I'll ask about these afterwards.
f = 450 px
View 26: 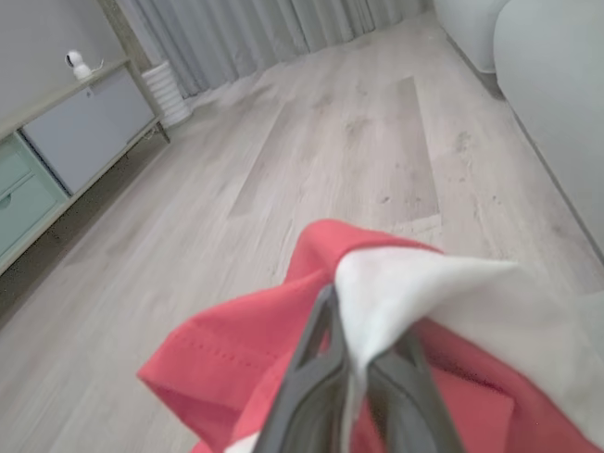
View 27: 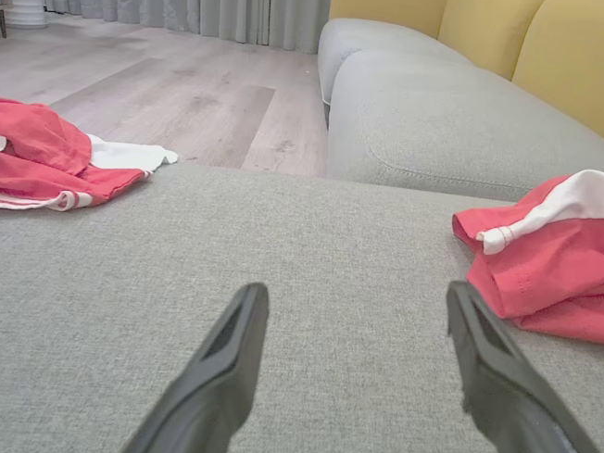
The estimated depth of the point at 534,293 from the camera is 0.24 metres.
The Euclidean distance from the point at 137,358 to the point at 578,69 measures 1.33 metres.
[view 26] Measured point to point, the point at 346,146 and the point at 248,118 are 1.04 metres apart.
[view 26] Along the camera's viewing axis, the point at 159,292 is 1.40 metres out.
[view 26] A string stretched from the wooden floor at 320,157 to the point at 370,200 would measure 0.47 metres.
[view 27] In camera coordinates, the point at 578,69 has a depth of 1.15 metres.
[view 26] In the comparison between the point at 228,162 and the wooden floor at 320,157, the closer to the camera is the wooden floor at 320,157.
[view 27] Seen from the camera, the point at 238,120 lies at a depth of 1.83 metres.
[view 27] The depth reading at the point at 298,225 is 0.34 metres.
